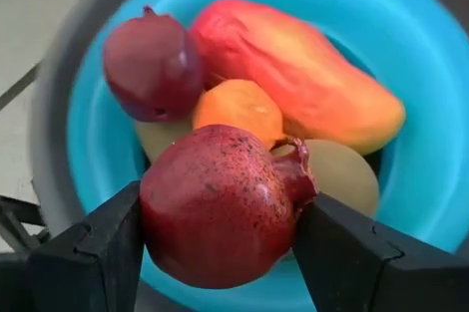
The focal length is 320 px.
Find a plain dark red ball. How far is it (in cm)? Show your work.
Location: (153, 66)
Edges: (123, 24), (187, 114)
Size in pixels = √((187 - 123)² + (114 - 24)²) = 110 px
True size ≈ 4.7 cm
Depth = focal length × true size / size in pixels = 320 × 4.7 / 110 = 13.7 cm
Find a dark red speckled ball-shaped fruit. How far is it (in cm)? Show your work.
Location: (221, 206)
Edges: (204, 287), (242, 129)
Size in pixels = √((242 - 204)² + (287 - 129)²) = 163 px
True size ≈ 4.5 cm
Depth = focal length × true size / size in pixels = 320 × 4.5 / 163 = 8.8 cm
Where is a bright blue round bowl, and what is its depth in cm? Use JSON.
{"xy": [434, 153], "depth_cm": 13.5}
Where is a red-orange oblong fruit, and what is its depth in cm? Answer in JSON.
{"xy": [294, 67], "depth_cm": 14.9}
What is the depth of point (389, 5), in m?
0.154
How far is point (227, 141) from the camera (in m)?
0.090
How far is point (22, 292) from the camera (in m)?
0.038
